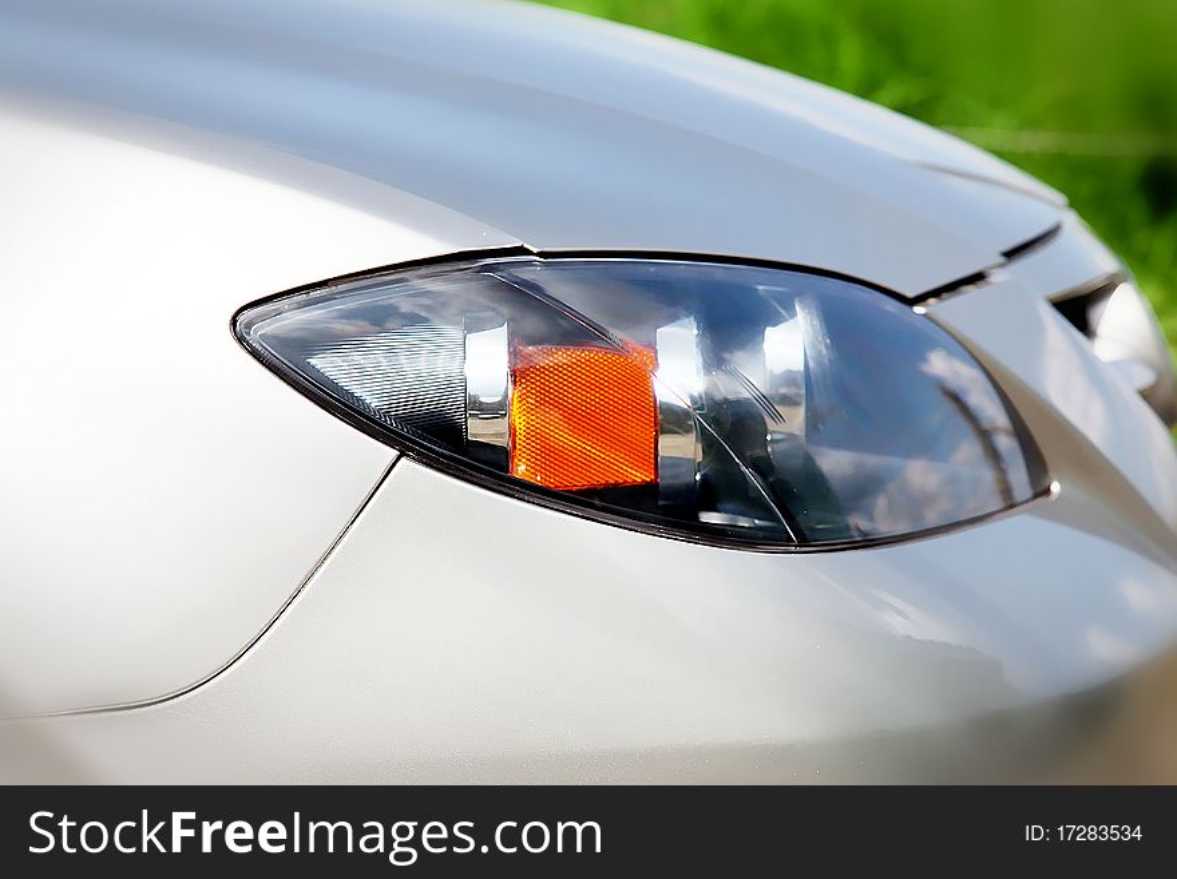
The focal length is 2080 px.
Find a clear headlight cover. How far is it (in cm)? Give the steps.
Position in the image: (665, 391)
Edges: (237, 331), (1039, 458)
Size in pixels = √((1039 - 237)² + (458 - 331)²) = 812 px
Real size ≈ 49.4 cm
Depth = focal length × real size / size in pixels = 2080 × 49.4 / 812 = 126.5 cm
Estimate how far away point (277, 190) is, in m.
1.259
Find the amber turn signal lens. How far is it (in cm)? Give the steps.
Position in the image: (583, 418)
Edges: (512, 394), (657, 442)
Size in pixels = √((657 - 512)² + (442 - 394)²) = 153 px
Real size ≈ 9.2 cm
Depth = focal length × real size / size in pixels = 2080 × 9.2 / 153 = 125.1 cm
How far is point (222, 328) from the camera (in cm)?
124.0
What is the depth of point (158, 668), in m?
1.246
